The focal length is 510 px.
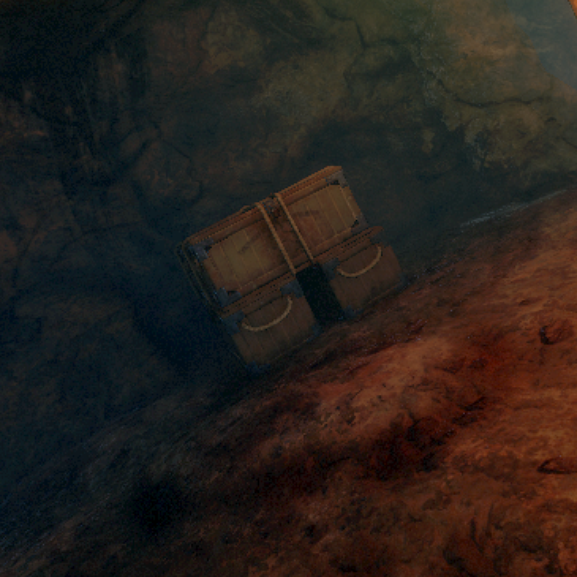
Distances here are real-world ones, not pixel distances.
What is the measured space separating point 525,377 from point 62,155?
758 cm

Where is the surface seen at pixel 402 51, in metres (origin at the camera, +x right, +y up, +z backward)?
(2.08, 4.35, -8.77)

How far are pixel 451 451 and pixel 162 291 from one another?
7309 mm

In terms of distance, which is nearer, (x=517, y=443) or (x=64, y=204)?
(x=517, y=443)

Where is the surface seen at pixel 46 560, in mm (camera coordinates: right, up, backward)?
(-1811, -1984, -4042)

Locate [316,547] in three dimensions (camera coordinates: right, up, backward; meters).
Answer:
(0.14, -1.33, -2.88)

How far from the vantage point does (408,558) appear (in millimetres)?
2434

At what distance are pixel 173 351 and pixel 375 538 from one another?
622 cm

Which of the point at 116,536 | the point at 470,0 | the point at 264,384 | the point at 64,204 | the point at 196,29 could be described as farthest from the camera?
the point at 64,204

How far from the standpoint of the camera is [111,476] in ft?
17.3

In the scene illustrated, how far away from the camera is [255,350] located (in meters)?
5.90

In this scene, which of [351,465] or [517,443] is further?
[351,465]

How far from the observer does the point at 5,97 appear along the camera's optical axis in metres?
6.97

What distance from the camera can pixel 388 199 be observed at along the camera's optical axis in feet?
31.8

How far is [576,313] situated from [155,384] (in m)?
5.36

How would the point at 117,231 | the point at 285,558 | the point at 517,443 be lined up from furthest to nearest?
the point at 117,231 > the point at 285,558 > the point at 517,443

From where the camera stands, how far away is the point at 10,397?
7.19 m

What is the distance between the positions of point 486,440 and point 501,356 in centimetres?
105

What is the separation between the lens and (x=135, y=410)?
22.7 ft

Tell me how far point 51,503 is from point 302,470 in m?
3.21

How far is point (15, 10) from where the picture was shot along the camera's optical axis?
476 cm

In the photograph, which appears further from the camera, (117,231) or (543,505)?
(117,231)

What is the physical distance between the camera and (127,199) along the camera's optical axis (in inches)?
355
